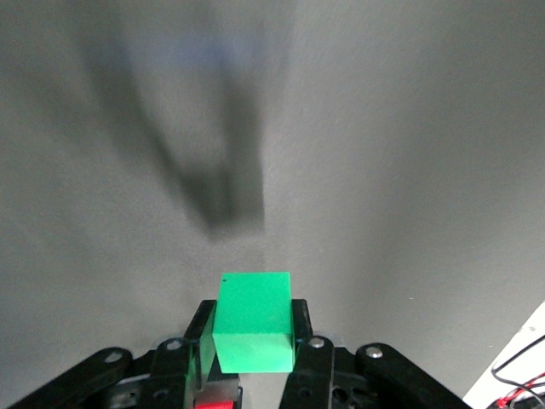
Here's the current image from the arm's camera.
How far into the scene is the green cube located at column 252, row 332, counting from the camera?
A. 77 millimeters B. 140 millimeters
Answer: B
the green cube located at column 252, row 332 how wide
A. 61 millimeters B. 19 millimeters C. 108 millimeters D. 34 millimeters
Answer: D
